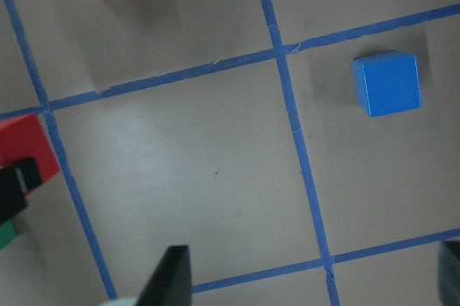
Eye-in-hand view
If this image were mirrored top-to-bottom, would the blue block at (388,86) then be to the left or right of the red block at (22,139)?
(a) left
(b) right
b
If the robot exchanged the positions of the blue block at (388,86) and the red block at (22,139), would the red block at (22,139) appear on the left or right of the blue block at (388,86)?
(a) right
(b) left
a
